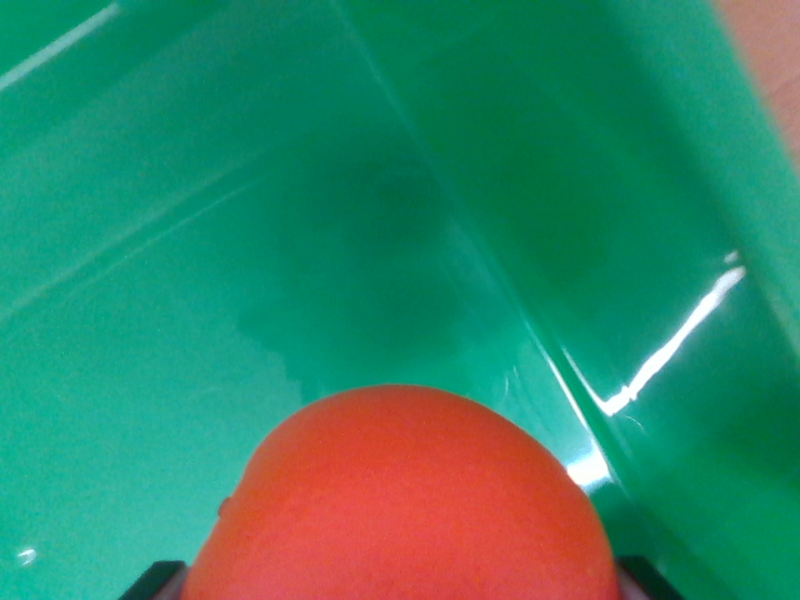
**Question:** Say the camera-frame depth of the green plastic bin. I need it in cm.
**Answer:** 22.8 centimetres

